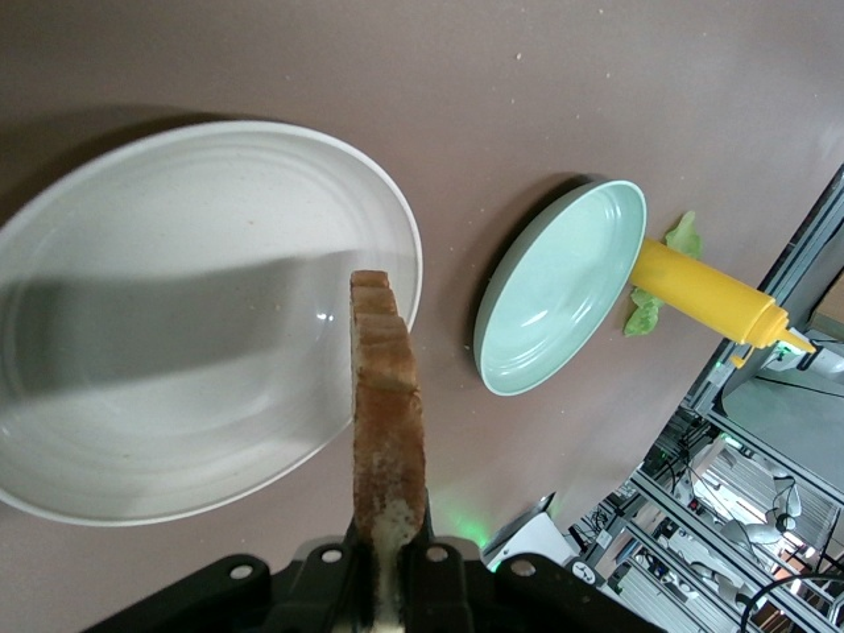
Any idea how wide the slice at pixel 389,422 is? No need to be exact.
2 centimeters
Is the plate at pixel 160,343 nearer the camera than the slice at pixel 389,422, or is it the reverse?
the slice
